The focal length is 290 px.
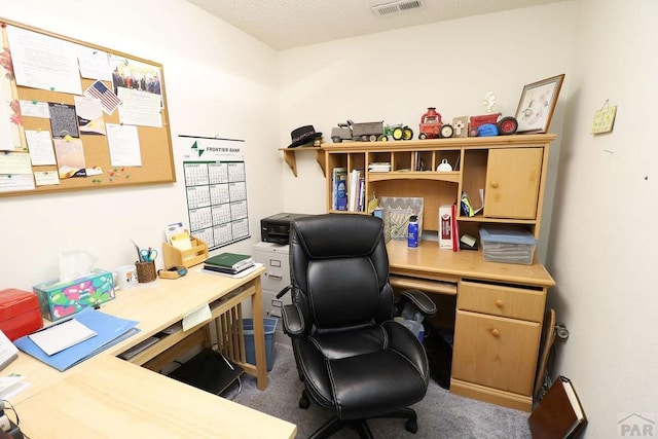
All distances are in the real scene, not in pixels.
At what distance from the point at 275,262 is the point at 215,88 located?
134 centimetres

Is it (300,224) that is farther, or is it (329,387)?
(300,224)

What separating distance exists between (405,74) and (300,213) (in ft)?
4.87

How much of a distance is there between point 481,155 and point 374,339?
148 centimetres

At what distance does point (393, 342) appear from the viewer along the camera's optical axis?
148 cm

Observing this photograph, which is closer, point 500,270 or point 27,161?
point 27,161

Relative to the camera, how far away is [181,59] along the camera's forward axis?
1.82m

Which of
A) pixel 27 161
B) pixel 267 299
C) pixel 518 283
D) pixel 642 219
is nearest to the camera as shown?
pixel 642 219

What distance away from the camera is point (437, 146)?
1.95 m

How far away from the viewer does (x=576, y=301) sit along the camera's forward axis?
148 centimetres

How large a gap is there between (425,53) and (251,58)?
1357 millimetres

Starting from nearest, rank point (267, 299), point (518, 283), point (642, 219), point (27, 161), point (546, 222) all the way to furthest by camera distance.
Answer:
point (642, 219) < point (27, 161) < point (518, 283) < point (546, 222) < point (267, 299)

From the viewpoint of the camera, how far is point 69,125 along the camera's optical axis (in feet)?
4.33

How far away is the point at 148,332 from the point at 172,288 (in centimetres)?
42

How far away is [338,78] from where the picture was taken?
2.50m

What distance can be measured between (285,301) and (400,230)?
1080 mm

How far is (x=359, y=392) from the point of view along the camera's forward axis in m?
1.16

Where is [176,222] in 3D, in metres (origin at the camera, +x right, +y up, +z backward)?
(-0.97, -0.02, -1.86)

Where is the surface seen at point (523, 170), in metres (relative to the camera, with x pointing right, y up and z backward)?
(1.15, 0.29, -1.74)

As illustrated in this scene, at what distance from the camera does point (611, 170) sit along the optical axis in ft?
4.11

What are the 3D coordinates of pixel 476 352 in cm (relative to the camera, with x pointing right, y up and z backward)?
(85, -77, -170)

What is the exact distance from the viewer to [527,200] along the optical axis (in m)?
1.76

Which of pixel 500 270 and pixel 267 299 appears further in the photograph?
pixel 267 299
